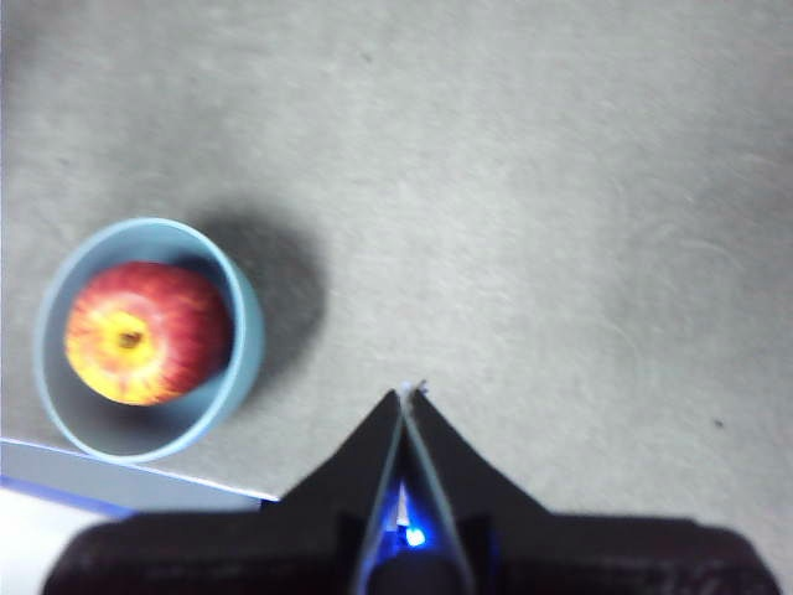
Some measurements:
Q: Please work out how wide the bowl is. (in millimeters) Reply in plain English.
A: I'd say 118 millimetres.
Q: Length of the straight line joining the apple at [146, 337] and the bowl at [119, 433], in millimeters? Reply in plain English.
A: I'd say 56 millimetres.
